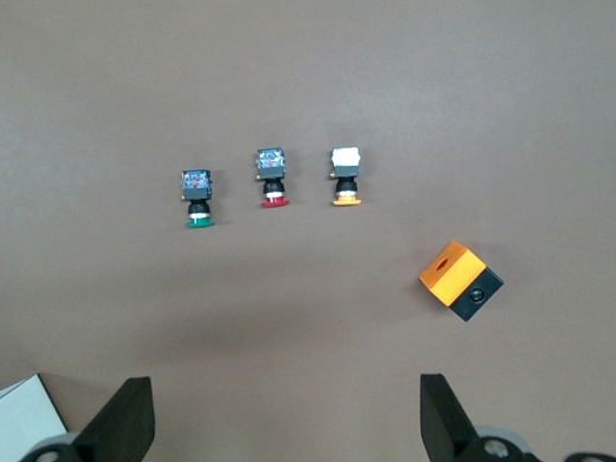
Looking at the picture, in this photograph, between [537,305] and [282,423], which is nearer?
[537,305]

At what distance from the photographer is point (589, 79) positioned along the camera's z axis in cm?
60.0

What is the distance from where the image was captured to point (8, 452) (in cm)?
58.9

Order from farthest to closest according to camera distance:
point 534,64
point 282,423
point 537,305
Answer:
point 282,423, point 537,305, point 534,64

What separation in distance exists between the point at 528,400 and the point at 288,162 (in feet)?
1.63

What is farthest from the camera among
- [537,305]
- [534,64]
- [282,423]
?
[282,423]

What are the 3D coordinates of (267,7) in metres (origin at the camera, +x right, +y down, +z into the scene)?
(-0.055, -0.303, 0.607)

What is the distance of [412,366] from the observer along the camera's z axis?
0.67m

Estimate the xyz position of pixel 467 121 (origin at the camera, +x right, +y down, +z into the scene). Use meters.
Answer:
(0.219, -0.151, 0.617)

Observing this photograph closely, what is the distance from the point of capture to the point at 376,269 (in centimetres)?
65.1

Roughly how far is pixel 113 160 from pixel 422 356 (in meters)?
0.53

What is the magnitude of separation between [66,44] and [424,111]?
0.51 meters

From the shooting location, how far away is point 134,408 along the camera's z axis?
0.14 metres

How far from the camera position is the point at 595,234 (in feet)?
2.07

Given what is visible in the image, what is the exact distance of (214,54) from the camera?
0.62 metres

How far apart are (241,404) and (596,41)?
718mm

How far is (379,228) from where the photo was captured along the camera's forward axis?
643mm

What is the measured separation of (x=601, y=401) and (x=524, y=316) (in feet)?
0.58

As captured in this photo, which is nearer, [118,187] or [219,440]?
[118,187]

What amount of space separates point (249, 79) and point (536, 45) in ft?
1.29

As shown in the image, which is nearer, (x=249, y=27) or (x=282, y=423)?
(x=249, y=27)

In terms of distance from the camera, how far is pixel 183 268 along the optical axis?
0.66 meters

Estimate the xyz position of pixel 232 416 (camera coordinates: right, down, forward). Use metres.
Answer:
(-0.114, 0.280, 0.694)
